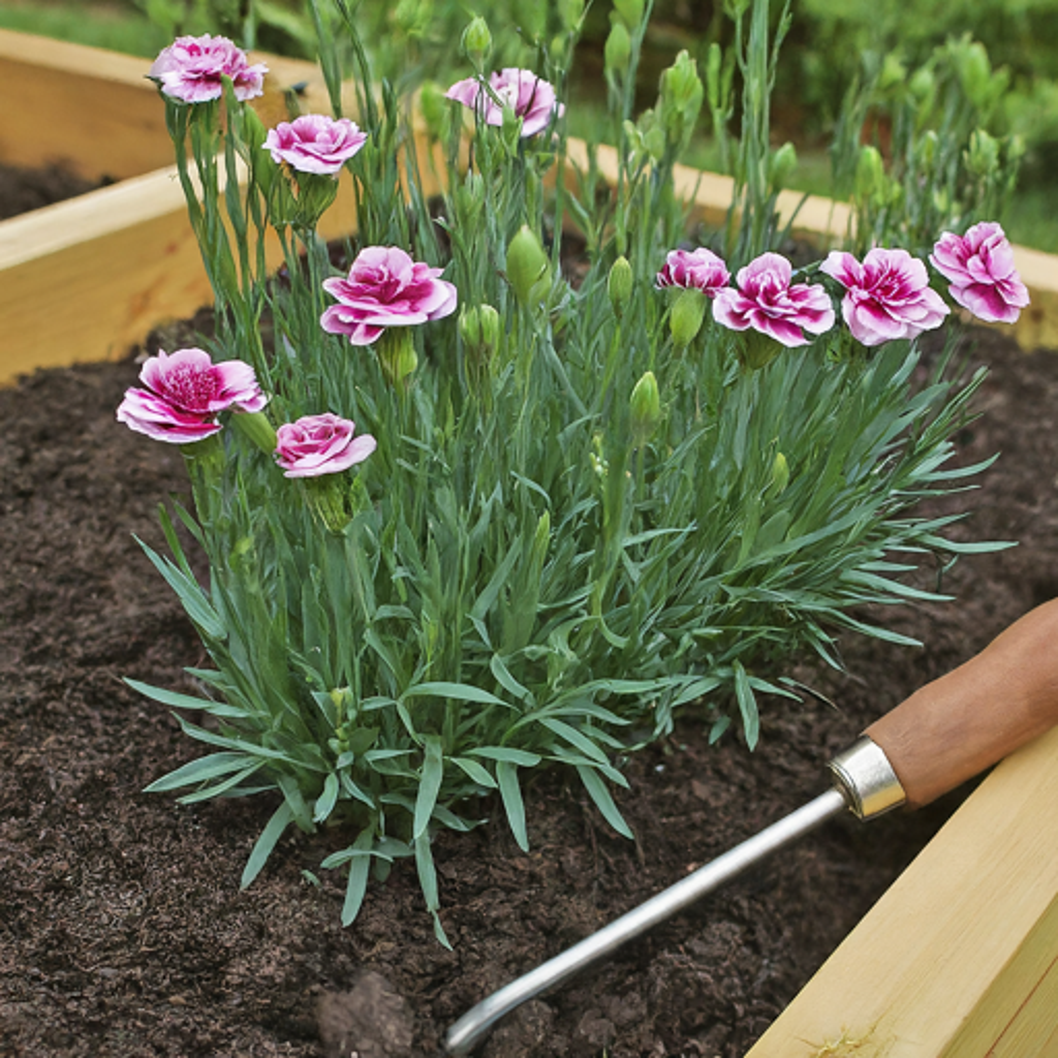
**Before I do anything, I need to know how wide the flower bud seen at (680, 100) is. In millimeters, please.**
Around 16 mm

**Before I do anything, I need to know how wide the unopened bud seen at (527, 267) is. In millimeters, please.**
Around 13 mm

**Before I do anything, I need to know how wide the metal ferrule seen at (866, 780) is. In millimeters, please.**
Around 26 mm

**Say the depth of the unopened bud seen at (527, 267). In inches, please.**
Around 21.2 in

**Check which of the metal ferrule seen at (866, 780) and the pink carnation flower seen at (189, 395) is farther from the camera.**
The metal ferrule

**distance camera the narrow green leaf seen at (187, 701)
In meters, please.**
Around 0.605 m

